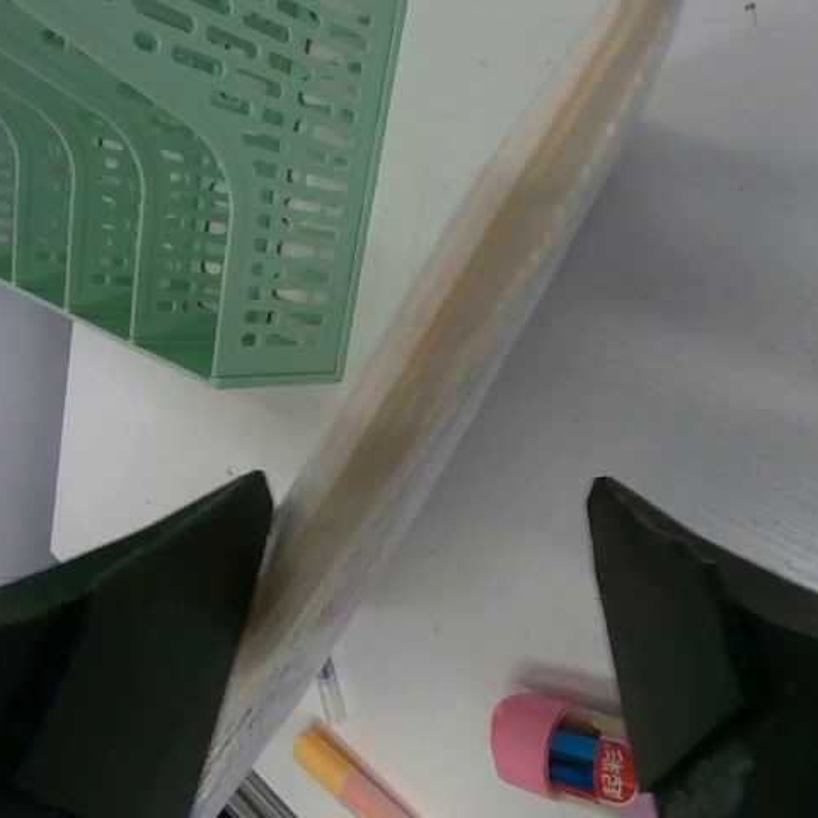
(1) Left or right of the claw is the pink cap?
[A] right
[B] left
Solution: [A]
(2) how much do we shift the wrist sideways to center the fingers on the yellow highlighter
[A] right 3.1 in
[B] left 3.1 in
Solution: [B]
(3) How far does the hand need to go straight ahead to be even with the yellow highlighter?
Solution: 0.7 in
(4) how far do the fingers have to go forward to get to the pink cap
Solution: 0.2 in
